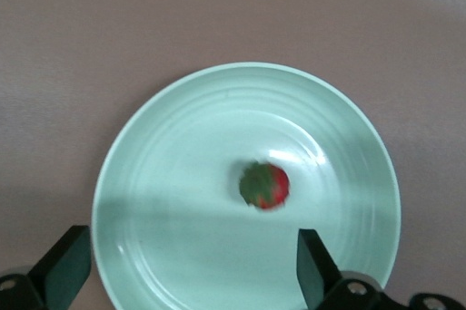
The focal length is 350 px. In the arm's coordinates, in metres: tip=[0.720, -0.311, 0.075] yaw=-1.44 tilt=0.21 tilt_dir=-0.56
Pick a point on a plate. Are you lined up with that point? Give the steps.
Plate: pixel (190, 256)
Going straight down, the gripper lands at: (187, 215)
Offset right in the picture ≈ 0.001 m
Offset up in the picture ≈ -0.027 m
Picture right, in the arm's axes = (cos(yaw), sin(yaw)) = (cos(-1.44), sin(-1.44)) = (0.130, -0.991)
Picture up, in the arm's axes = (-sin(yaw), cos(yaw)) = (0.991, 0.130)
Move = offset right * picture right + offset up * picture up = 0.001 * (0.130, -0.991) + (-0.027) * (0.991, 0.130) = (-0.027, -0.005) m
Goal = tip + move = (0.720, -0.311) + (-0.027, -0.005) = (0.693, -0.316) m
Distance to move = sqrt((-0.027)^2 + (-0.005)^2) = 0.027 m
Lined up (within 0.02 m)? 0.027 >= 0.02, so no
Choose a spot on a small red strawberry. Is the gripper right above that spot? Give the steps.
Small red strawberry: pixel (264, 184)
Going straight down, the gripper lands at: (187, 215)
Offset right in the picture ≈ 0.049 m
Offset up in the picture ≈ 0.022 m
Picture right, in the arm's axes = (cos(yaw), sin(yaw)) = (cos(-1.44), sin(-1.44)) = (0.130, -0.991)
Picture up, in the arm's axes = (-sin(yaw), cos(yaw)) = (0.991, 0.130)
Move = offset right * picture right + offset up * picture up = 0.049 * (0.130, -0.991) + 0.022 * (0.991, 0.130) = (0.028, -0.046) m
Goal = tip + move = (0.720, -0.311) + (0.028, -0.046) = (0.748, -0.357) m
Distance to move = sqrt(0.028^2 + (-0.046)^2) = 0.054 m
Lined up (within 0.02 m)? 0.054 >= 0.02, so no
